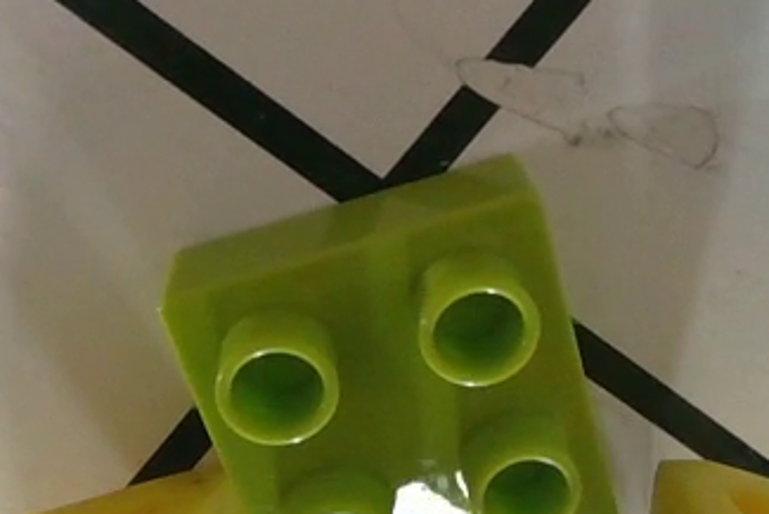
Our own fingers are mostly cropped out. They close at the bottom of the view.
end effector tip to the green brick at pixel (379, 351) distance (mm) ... 23
